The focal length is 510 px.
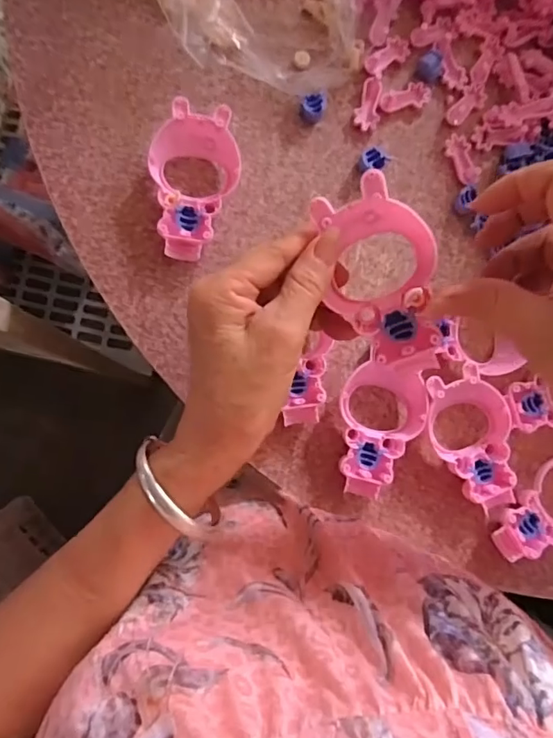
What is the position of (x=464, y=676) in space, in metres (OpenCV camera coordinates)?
(0.077, 0.125, 0.209)

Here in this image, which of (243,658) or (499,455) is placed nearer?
(243,658)

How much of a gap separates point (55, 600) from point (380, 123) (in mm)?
384

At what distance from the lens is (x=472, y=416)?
1.251 ft

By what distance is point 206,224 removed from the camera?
13.64 inches

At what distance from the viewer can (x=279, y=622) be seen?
0.845 ft

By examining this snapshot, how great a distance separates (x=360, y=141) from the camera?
386 mm

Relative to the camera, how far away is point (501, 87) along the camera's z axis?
0.406m

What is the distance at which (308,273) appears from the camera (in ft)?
0.814

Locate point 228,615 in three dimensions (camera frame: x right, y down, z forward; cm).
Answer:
(-2.6, 13.2, 27.4)

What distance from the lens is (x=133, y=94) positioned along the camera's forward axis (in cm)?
36.5

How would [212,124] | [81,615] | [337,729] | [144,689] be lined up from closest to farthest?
1. [337,729]
2. [144,689]
3. [81,615]
4. [212,124]

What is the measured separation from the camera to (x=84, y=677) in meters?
0.231

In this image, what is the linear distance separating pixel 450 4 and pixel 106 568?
457mm

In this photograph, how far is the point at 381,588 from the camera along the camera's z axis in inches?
10.72

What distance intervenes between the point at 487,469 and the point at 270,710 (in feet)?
0.770

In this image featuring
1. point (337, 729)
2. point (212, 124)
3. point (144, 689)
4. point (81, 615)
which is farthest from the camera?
point (212, 124)

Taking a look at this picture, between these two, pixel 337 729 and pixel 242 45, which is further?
pixel 242 45

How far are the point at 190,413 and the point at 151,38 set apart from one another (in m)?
0.289

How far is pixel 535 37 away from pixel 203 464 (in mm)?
422

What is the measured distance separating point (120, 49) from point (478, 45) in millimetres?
272

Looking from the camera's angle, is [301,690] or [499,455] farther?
[499,455]

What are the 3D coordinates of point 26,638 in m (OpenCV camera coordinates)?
(-0.128, 0.138, 0.262)
